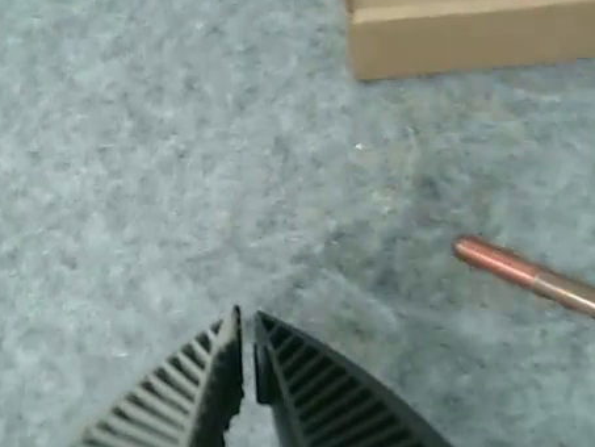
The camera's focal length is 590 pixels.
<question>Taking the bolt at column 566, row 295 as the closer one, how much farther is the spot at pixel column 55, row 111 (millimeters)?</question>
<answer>Roughly 55 mm</answer>
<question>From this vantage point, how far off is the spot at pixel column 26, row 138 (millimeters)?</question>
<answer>Roughly 249 mm</answer>
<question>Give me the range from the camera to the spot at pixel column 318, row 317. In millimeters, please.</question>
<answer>Roughly 210 mm</answer>
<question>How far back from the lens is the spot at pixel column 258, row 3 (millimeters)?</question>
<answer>Roughly 262 mm</answer>
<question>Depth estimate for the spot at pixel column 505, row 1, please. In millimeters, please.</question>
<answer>Roughly 207 mm</answer>
